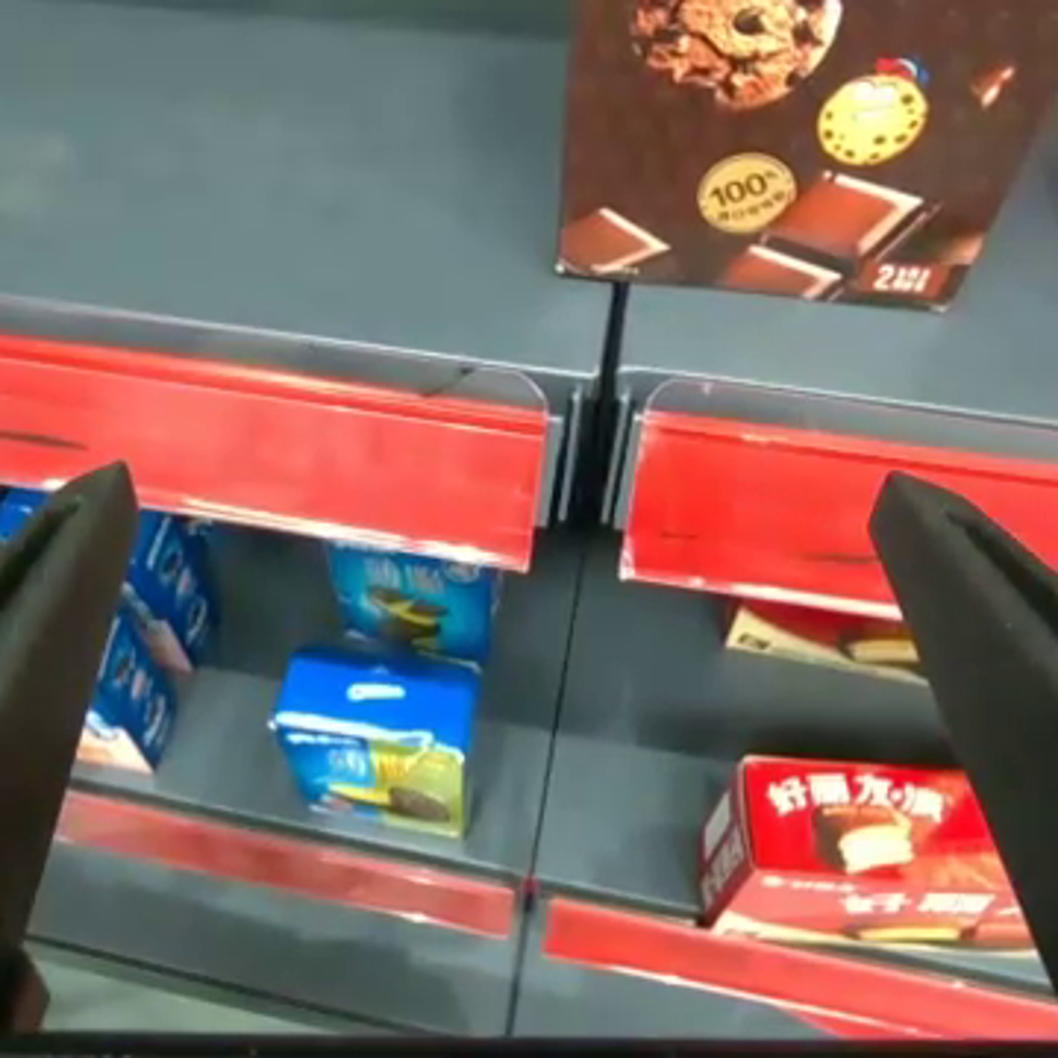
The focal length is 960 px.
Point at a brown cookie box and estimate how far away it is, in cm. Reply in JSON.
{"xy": [874, 230], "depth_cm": 20.3}
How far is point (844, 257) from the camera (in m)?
0.209
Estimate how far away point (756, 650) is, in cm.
61.6
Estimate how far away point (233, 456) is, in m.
0.233
